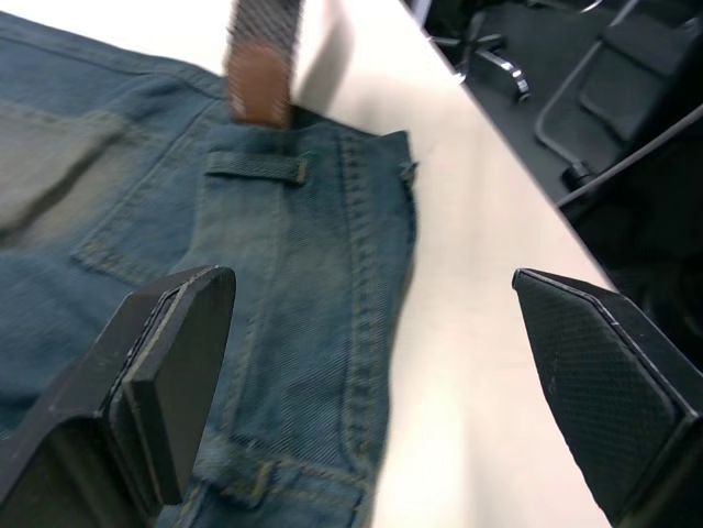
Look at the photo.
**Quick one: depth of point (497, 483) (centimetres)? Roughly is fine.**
19 centimetres

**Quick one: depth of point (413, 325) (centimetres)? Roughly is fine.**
23 centimetres

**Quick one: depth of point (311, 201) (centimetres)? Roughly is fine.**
26 centimetres

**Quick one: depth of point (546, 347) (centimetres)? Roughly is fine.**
9 centimetres

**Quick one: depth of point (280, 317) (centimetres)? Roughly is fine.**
21 centimetres

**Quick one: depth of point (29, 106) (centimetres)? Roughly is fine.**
28 centimetres

